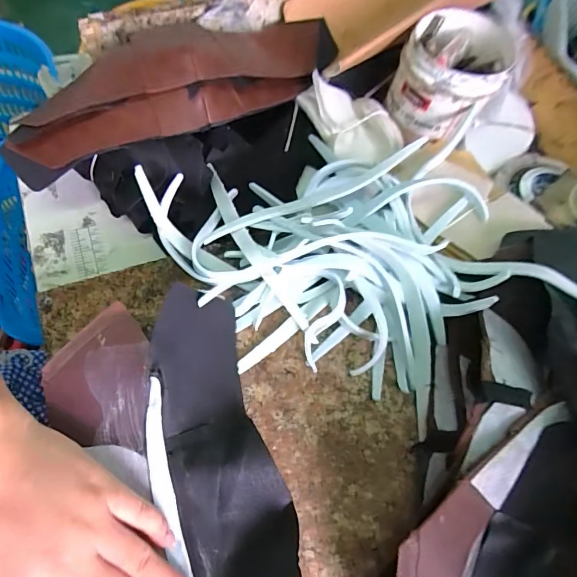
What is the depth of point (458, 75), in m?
0.362
